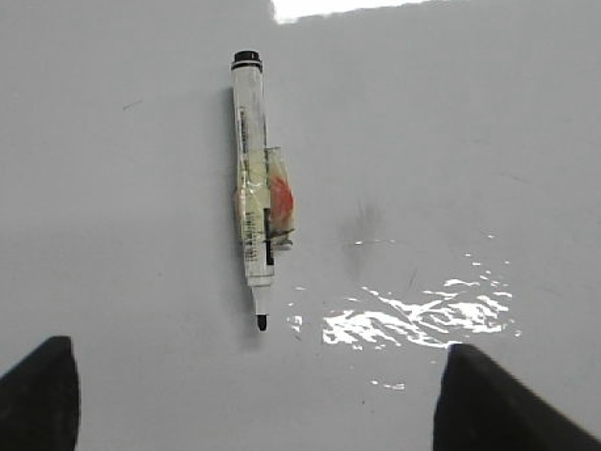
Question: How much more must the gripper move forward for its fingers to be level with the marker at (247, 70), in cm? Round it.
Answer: 22 centimetres

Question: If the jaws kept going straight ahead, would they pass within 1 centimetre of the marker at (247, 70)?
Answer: No

